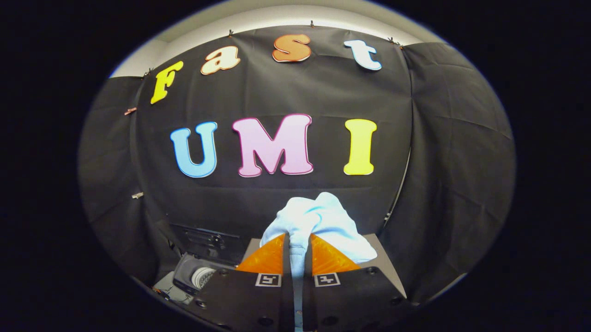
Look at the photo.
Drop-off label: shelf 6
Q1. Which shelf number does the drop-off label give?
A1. The label gives shelf 6.

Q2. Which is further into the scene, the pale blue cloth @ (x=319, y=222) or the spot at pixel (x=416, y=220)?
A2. The spot at pixel (x=416, y=220) is deeper.

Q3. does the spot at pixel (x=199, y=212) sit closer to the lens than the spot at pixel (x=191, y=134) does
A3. no

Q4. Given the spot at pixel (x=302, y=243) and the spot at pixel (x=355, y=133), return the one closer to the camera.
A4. Looks like the spot at pixel (x=302, y=243).

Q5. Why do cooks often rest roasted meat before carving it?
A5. So it keeps more of its juices

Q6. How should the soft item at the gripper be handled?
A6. Grip it gently and avoid snagging it

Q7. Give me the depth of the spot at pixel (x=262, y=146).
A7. It's roughly 65.5cm from the lens.

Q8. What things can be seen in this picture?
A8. Colourful letters, dark curtain, cloth, gripper with markers

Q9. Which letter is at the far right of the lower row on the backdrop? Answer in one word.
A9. I

